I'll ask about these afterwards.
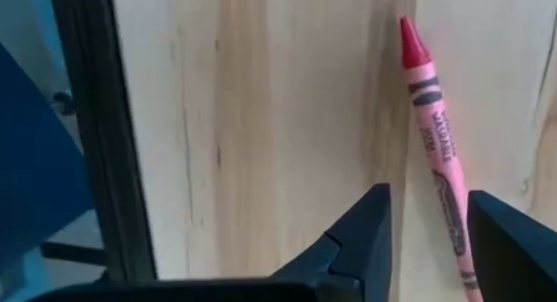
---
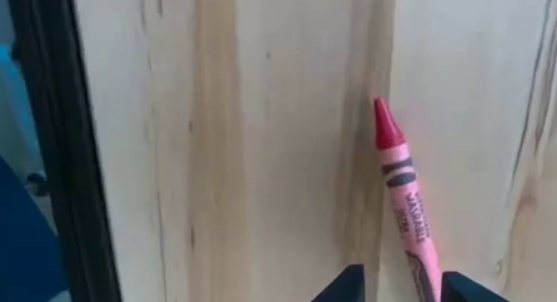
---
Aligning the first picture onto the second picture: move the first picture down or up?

down

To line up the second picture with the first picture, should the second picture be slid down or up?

up

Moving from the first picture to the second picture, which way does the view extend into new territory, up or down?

up

